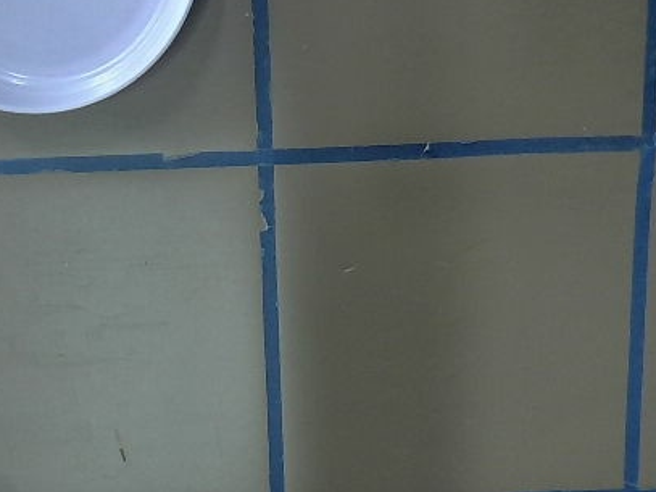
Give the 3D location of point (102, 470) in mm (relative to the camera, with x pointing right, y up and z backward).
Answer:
(-153, -152, -494)

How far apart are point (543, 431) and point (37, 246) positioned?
35.7 centimetres

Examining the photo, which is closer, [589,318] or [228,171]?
[228,171]

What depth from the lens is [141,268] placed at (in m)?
0.476

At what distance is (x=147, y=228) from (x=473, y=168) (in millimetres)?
210

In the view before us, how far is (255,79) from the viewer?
1.521ft

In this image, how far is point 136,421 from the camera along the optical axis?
0.491m

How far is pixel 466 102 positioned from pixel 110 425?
12.29 inches

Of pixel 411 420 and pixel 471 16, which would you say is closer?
pixel 471 16

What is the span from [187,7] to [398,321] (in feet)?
0.771

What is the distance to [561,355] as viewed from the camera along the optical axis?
0.504 meters

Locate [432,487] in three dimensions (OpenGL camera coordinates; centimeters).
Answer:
(7.1, -16.5, -51.2)

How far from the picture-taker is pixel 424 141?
476 mm

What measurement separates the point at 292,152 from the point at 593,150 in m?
0.190

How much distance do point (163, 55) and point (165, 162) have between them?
0.213ft

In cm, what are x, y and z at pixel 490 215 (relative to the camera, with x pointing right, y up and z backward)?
(10.4, 1.9, -48.6)

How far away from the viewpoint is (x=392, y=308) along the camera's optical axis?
0.492 meters

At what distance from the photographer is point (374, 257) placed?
0.486 m

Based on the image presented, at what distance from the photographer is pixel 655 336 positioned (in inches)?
19.93

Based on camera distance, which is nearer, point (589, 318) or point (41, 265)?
point (41, 265)

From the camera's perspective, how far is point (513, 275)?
493mm
